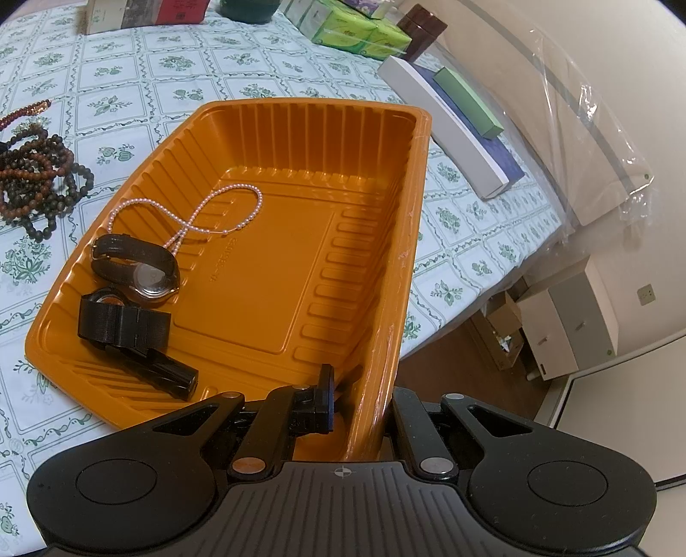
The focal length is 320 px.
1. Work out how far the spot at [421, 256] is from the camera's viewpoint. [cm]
37.2 centimeters
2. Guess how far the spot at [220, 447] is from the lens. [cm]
6.6 centimeters
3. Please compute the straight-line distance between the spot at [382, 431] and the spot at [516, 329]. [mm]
1270 millimeters
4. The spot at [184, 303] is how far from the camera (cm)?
19.9 centimeters
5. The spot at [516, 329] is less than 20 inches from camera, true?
no
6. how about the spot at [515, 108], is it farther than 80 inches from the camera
no
